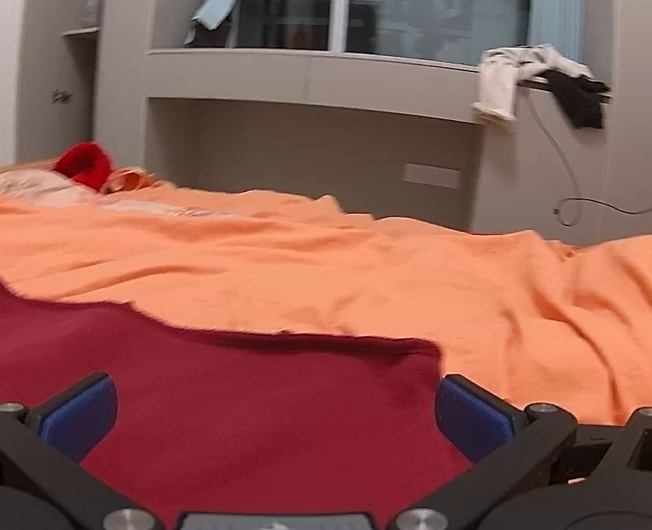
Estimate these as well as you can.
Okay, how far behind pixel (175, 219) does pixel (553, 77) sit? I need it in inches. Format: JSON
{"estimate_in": 36.3}
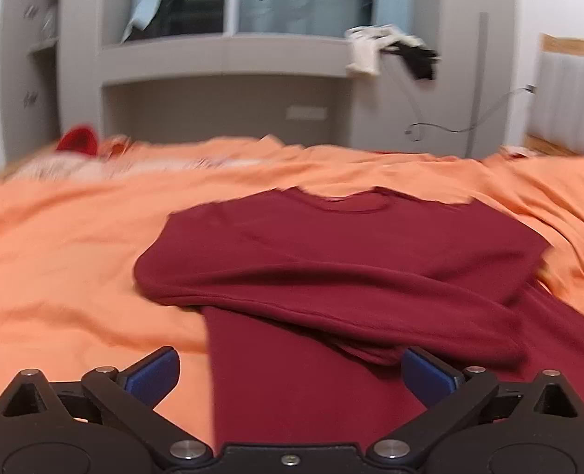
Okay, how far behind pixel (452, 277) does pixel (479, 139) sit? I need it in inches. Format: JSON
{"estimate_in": 58.2}
